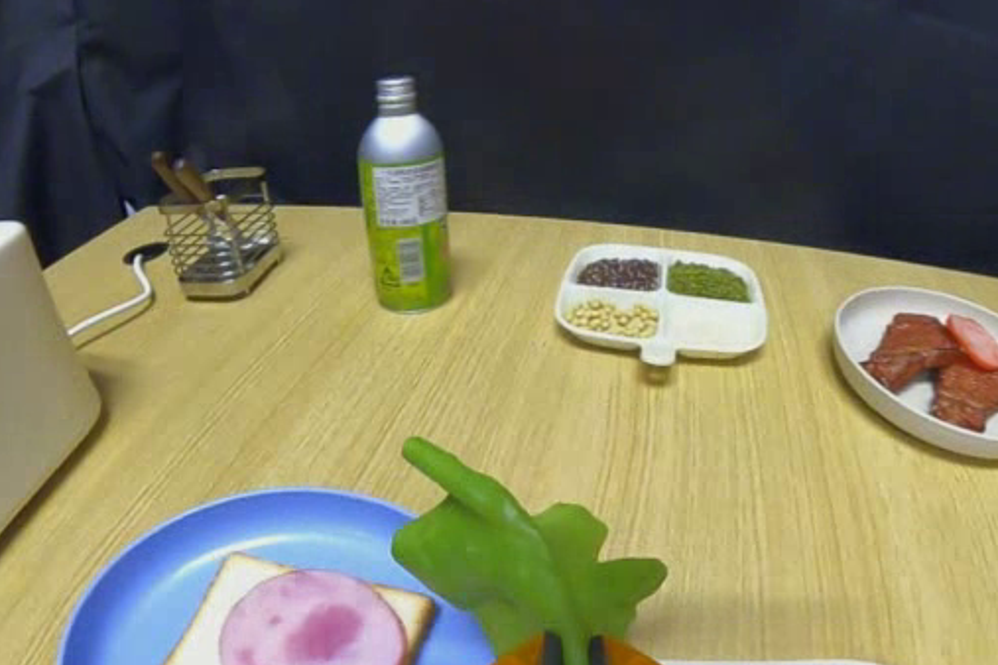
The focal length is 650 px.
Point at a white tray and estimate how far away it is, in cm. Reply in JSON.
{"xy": [705, 329], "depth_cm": 46.1}
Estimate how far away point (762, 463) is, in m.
0.36
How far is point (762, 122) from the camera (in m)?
0.62
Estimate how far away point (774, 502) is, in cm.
33.3
